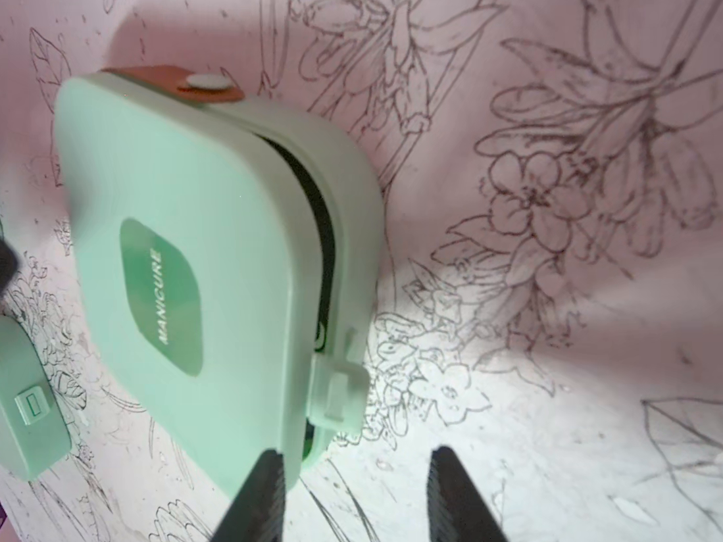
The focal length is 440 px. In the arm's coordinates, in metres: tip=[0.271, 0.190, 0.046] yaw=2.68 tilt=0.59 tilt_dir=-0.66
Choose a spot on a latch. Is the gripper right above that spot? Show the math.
Latch: at (335, 384)
Where the gripper would land: (432, 375)
Error right in the image ≈ -0.014 m
Error up in the image ≈ 0.010 m (measured in the arm's xy plane; from this camera angle, the point appears below the landing spot)
Image right, in the arm's axes = (cos(yaw), sin(yaw)) = (cos(2.68), sin(2.68)) = (-0.895, 0.445)
Image up, in the arm's axes = (-sin(yaw), cos(yaw)) = (-0.445, -0.895)
Move = error right × image right + error up × image up = -0.014 × (-0.895, 0.445) + 0.010 × (-0.445, -0.895) = (0.008, -0.015) m
Target = tip + move = (0.271, 0.190) + (0.008, -0.015) = (0.279, 0.175) m
Length of the move = √(0.008² + (-0.015)²) = 0.017 m
Lined up (within 0.02 m)? 0.017 < 0.02, so yes
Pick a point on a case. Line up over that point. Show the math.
Case: at (199, 220)
Where the gripper would land: (432, 375)
Error right in the image ≈ -0.050 m
Error up in the image ≈ 0.043 m
Image right, in the arm's axes = (cos(yaw), sin(yaw)) = (cos(2.68), sin(2.68)) = (-0.895, 0.445)
Image up, in the arm's axes = (-sin(yaw), cos(yaw)) = (-0.445, -0.895)
Move = error right × image right + error up × image up = -0.050 × (-0.895, 0.445) + 0.043 × (-0.445, -0.895) = (0.026, -0.061) m
Target = tip + move = (0.271, 0.190) + (0.026, -0.061) = (0.297, 0.129) m
Length of the move = √(0.026² + (-0.061)²) = 0.066 m
Lined up before moving (within 0.02 m)? 0.066 ≥ 0.02, so no
